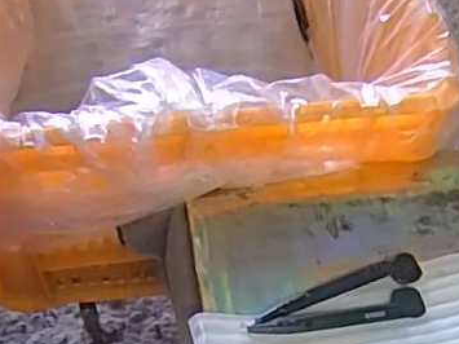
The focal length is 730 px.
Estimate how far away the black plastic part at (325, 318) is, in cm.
39.6
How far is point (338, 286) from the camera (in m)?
0.404
